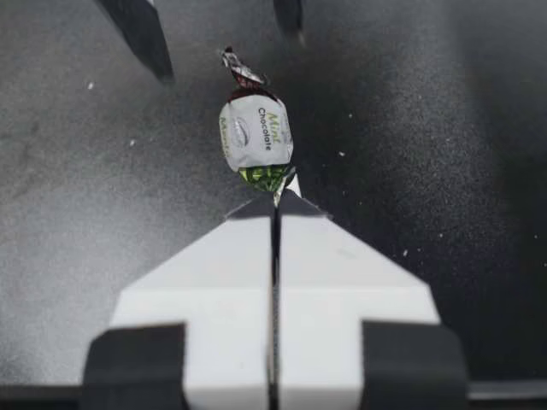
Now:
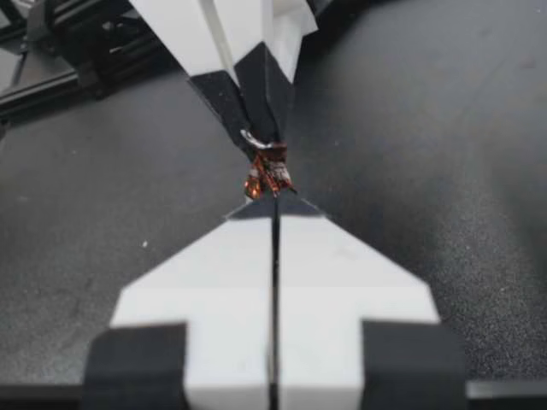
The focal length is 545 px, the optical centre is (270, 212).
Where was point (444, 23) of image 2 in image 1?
out of view
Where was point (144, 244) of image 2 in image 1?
[90, 87]
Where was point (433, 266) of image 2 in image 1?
[383, 116]
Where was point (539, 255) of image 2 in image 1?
[483, 107]
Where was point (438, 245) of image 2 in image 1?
[389, 95]
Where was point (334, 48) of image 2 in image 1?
out of view
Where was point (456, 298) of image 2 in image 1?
[402, 148]
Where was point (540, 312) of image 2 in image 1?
[476, 162]
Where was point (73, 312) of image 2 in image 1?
[22, 157]
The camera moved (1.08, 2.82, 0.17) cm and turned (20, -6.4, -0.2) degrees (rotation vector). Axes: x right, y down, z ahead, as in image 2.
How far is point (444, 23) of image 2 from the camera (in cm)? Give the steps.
In image 1: out of view, so can't triangulate
Depth by eye: about 49.4 cm
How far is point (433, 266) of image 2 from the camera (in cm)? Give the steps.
In image 1: (383, 116)
Lens distortion: small
With the camera's turn undone = (383, 116) rotated by (-20, 6.4, 0.2) degrees = (449, 309)
Parallax in y = 309 - 266 = 43 px
Pixels from centre = 309 - 212 = 97 px
Depth = (focal length * move down - pixels from centre * move ahead) / parallax = (545 * 2.82 - 97 * 0.17) / 43 = (1536.9 - 16.49) / 43 = 1520.41 / 43 = 35.4 cm
